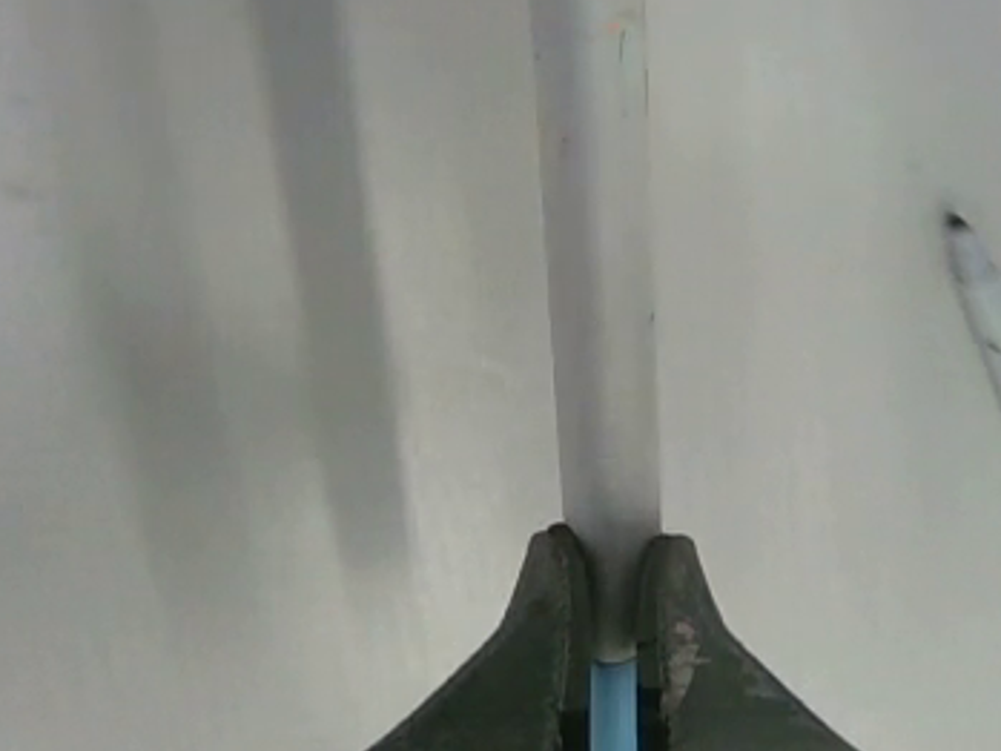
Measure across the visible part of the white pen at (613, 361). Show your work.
Real span ≈ 1.2 cm
Edge pixels: (555, 363), (655, 360)
Apparent span = √((655 − 555)² + (363 − 360)²) = 100 px
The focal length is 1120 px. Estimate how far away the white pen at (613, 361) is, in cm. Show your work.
Distance = focal length × real span / apparent span = 1120 × 1.2 / 100 = 13.4 cm
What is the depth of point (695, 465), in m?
0.22
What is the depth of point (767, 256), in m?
0.22
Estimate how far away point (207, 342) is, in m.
0.17
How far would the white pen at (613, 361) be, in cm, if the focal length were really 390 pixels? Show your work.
Distance = focal length × real span / apparent span = 390 × 1.2 / 100 = 4.7 cm
